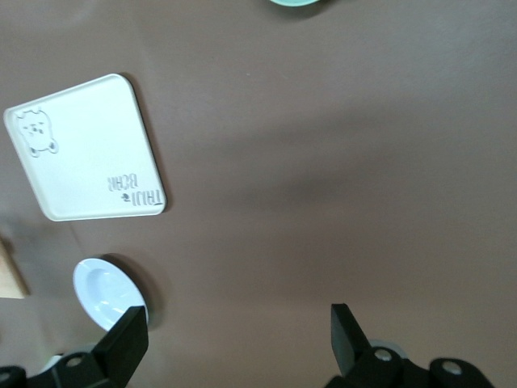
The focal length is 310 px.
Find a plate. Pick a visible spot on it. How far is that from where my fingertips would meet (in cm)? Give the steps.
Where the fingertips would meet: pixel (239, 309), depth ≈ 16.4 cm
Plate: pixel (79, 139), depth ≈ 63.3 cm
Ahead = object depth - fingertip depth = 63.3 - 16.4 = 46.9 cm
Right of the fingertips ≈ -35.9 cm
Down from the fingertips ≈ -17.4 cm
Distance = √(ahead² + right² + down²) = √(46.9² + (-35.9)² + (-17.4)²) = 61.6 cm
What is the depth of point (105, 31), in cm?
53.0
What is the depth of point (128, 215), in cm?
65.0
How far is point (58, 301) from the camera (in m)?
0.893
